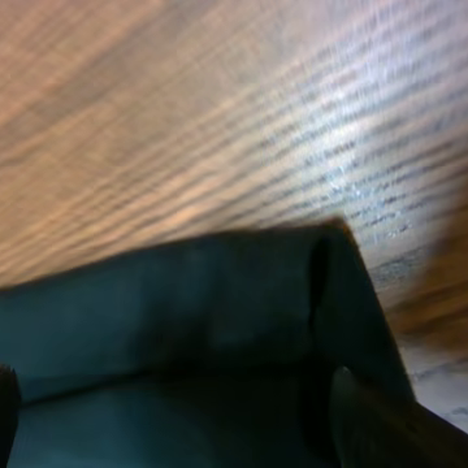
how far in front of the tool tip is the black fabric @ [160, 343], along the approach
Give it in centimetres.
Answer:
4.1cm.
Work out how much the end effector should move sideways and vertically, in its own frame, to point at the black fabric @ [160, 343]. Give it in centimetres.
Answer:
Left by 0.4cm, then down by 2.1cm.
